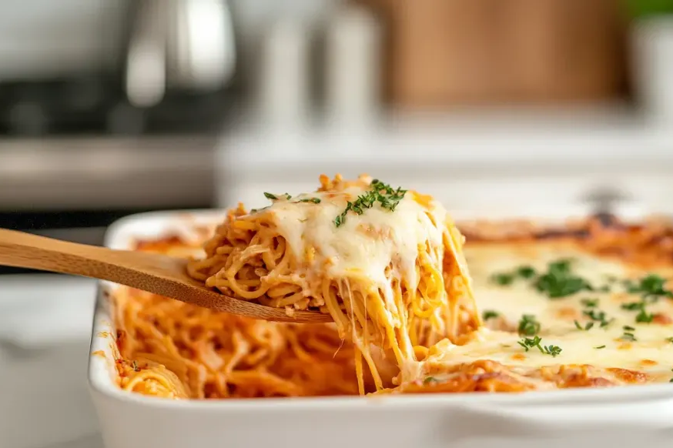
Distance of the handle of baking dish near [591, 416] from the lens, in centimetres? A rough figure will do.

Around 45 cm.

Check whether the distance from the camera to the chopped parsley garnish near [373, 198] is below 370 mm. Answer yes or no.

no

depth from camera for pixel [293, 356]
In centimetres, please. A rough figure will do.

Depth: 62 cm.

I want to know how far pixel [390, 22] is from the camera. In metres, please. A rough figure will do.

Close to 1.27 m.

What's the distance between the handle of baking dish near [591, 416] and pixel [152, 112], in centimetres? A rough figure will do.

I get 75 cm.

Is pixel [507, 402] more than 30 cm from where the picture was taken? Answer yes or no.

yes

